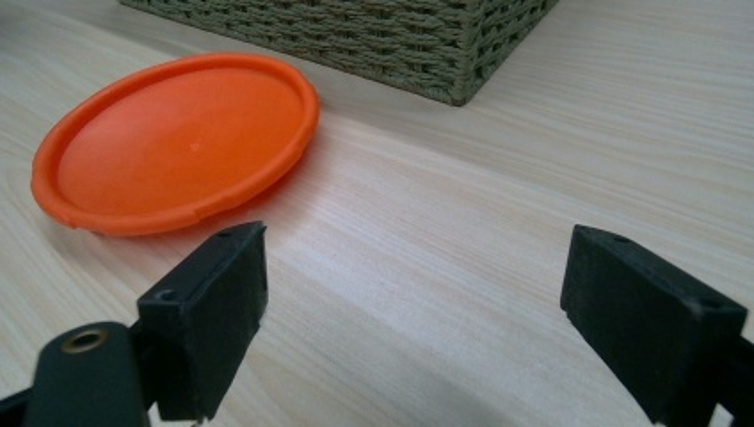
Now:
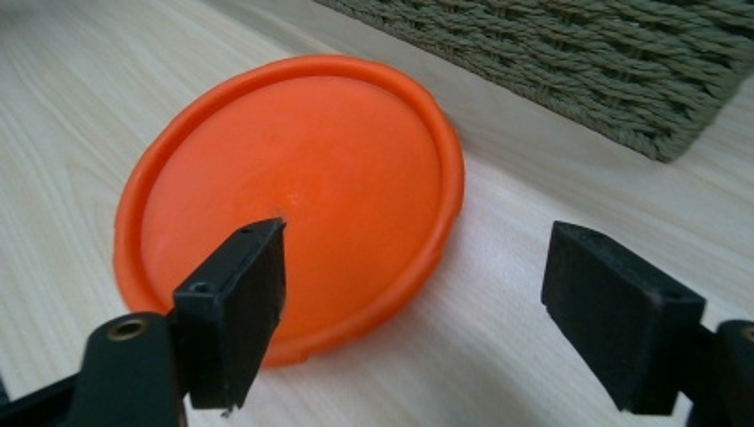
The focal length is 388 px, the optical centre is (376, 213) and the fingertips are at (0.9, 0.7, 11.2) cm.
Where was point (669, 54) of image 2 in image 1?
[434, 27]
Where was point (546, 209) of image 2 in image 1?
[383, 137]
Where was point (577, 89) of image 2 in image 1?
[397, 64]
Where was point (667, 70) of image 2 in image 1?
[438, 39]
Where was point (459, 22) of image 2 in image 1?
[318, 29]
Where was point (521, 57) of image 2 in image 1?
[361, 48]
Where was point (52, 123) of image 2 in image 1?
out of view
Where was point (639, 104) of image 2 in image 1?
[432, 66]
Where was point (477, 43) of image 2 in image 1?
[332, 43]
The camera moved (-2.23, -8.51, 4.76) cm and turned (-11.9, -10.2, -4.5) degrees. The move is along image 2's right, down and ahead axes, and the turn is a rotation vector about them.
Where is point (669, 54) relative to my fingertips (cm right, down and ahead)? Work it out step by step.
Match in image 1: (434, 27)
Lens distortion: small
Corrected for the turn = (434, 27) rotated by (11.9, 10.2, 4.5) degrees = (542, -89)
Parallax in y = -89 − 54 = -143 px
Pixels from centre = -89 − 213 = -302 px
Depth = (focal length × move down − pixels from centre × move ahead) ÷ parallax = (388 × (-8.51) − (-302) × 4.76) ÷ (-143) = (-3301.88 − (-1437.52)) ÷ (-143) = -1864.36 ÷ (-143) = 13.0 cm
Right of the camera = (x − centre x) × depth ÷ focal length = (669 − 376) × 13.0 ÷ 388 = 9.8 cm
Down from the camera = (y − centre y) × depth ÷ focal length = (54 − 213) × 13.0 ÷ 388 = -5.3 cm
From the fingertips = (right, down, depth) − fingertips = (9.8, -5.3, 13.0) − (0.9, 0.7, 11.2) = (8.9, -6.0, 1.8) cm
Between the fingers? no
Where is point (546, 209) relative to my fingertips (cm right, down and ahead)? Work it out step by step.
Match in image 1: (383, 137)
Lens distortion: small
Corrected for the turn = (383, 137) rotated by (11.9, 10.2, 4.5) degrees = (466, 49)
Parallax in y = 49 − 209 = -160 px
Pixels from centre = 49 − 213 = -164 px
Depth = (focal length × move down − pixels from centre × move ahead) ÷ parallax = (388 × (-8.51) − (-164) × 4.76) ÷ (-160) = (-3301.88 − (-780.64)) ÷ (-160) = -2521.24 ÷ (-160) = 15.8 cm
Right of the camera = (x − centre x) × depth ÷ focal length = (546 − 376) × 15.8 ÷ 388 = 6.9 cm
Down from the camera = (y − centre y) × depth ÷ focal length = (209 − 213) × 15.8 ÷ 388 = -0.2 cm
From the fingertips = (right, down, depth) − fingertips = (6.9, -0.2, 15.8) − (0.9, 0.7, 11.2) = (6.0, -0.9, 4.6) cm
Between the fingers? no
